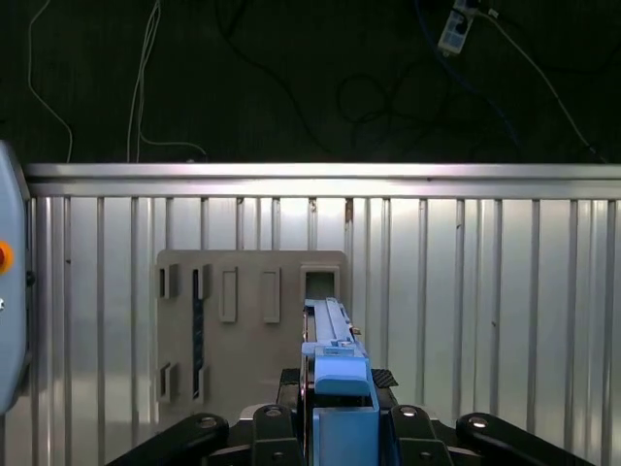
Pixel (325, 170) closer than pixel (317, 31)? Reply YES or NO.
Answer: YES.
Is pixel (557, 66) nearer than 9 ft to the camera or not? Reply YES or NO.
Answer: YES.
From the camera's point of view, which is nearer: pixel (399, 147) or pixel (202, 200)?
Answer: Pixel (202, 200) is closer.
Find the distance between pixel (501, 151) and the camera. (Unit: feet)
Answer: About 4.0 ft from the camera.
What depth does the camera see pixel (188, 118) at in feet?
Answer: Somewhere near 4.2 ft.
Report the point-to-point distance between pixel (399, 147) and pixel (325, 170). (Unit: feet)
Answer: Somewhere around 2.9 ft.
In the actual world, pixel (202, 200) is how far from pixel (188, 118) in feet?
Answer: ~3.1 ft
